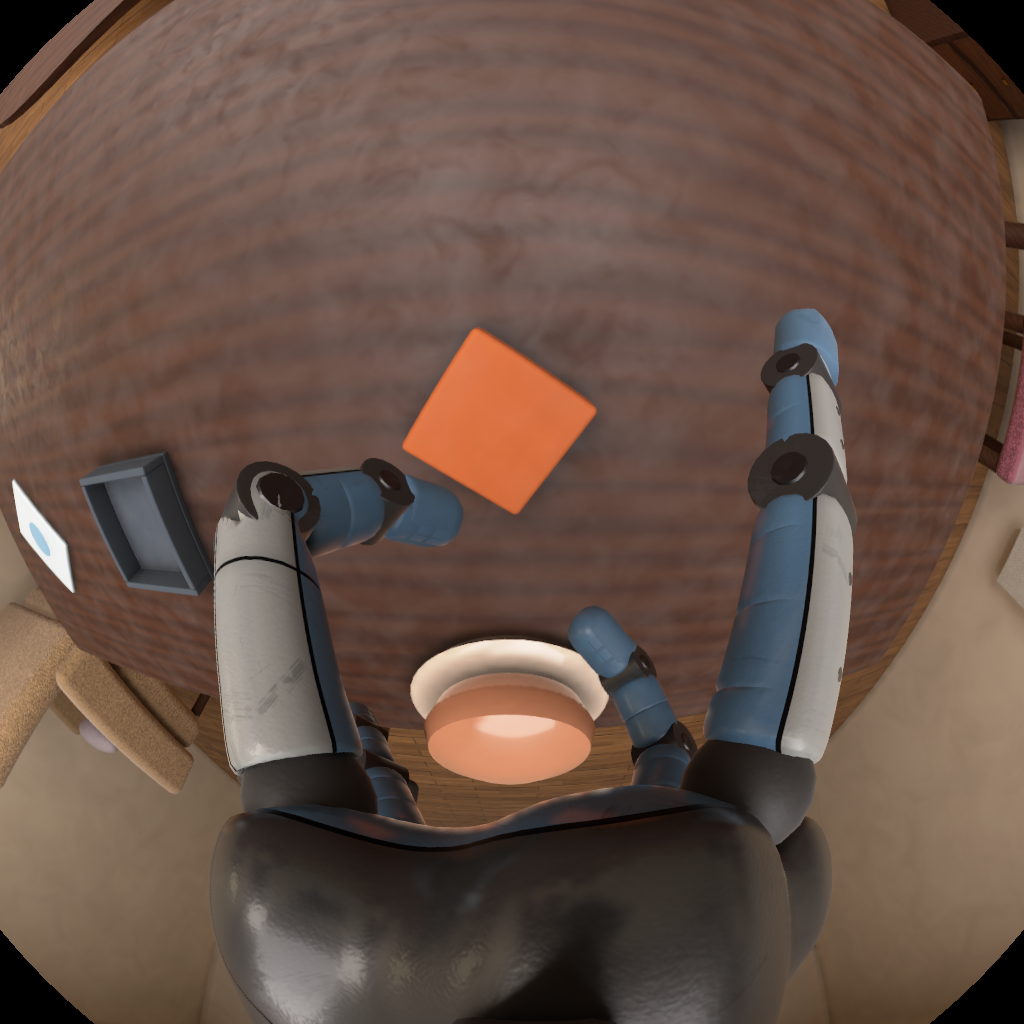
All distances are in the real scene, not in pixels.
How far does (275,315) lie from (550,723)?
1.227 ft

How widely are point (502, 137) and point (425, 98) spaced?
0.195ft

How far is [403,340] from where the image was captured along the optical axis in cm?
22.8

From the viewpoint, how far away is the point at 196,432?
252 mm

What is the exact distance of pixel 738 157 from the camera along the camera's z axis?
0.513 ft

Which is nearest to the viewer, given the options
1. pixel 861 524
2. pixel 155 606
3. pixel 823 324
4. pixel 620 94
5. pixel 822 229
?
pixel 823 324

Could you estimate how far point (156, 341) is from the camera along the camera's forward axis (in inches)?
8.30

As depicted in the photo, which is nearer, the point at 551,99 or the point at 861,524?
the point at 551,99

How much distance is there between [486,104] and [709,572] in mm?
391

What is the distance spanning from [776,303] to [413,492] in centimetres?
27.2

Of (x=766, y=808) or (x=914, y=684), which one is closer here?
(x=766, y=808)

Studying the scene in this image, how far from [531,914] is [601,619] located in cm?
12.0

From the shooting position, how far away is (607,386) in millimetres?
242

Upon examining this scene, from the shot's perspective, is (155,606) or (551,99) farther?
(155,606)

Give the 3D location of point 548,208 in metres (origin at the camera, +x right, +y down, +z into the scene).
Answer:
(0.022, -0.179, 0.187)

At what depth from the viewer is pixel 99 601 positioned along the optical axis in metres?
0.369

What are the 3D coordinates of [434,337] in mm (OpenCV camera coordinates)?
(-48, -108, 227)

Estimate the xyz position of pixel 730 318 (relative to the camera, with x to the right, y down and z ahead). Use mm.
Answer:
(145, -128, 215)

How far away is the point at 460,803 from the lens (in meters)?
2.413

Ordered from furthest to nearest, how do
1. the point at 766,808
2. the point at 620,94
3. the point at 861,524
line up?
the point at 861,524, the point at 620,94, the point at 766,808

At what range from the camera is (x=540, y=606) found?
13.13 inches

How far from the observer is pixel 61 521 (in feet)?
0.977

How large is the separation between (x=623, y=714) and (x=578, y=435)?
166 mm
